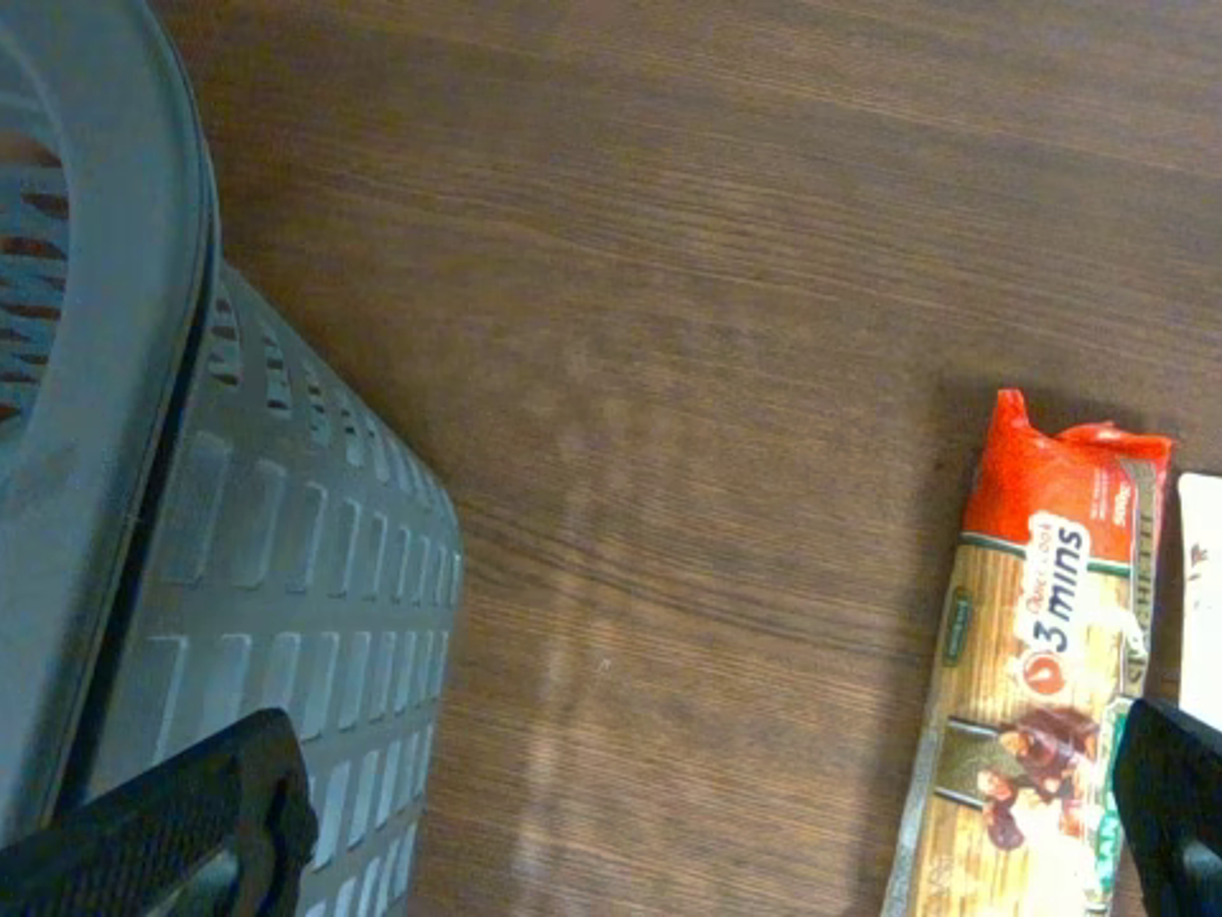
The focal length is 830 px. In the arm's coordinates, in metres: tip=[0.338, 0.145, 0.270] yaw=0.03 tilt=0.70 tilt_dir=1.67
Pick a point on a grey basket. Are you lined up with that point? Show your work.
Grey basket: pixel (161, 622)
Where the gripper would land if it went straight down: (748, 687)
Offset right in the picture ≈ -0.099 m
Offset up in the picture ≈ 0.016 m
Picture right, in the arm's axes = (cos(yaw), sin(yaw)) = (cos(0.03), sin(0.03)) = (1.000, 0.030)
Picture up, in the arm's axes = (-sin(yaw), cos(yaw)) = (-0.030, 1.000)
Move = offset right * picture right + offset up * picture up = -0.099 * (1.000, 0.030) + 0.016 * (-0.030, 1.000) = (-0.099, 0.013) m
New position = tip + move = (0.338, 0.145) + (-0.099, 0.013) = (0.239, 0.158) m
Distance to move = sqrt((-0.099)^2 + 0.013^2) = 0.100 m
Lined up (within 0.02 m)? 0.100 >= 0.02, so no
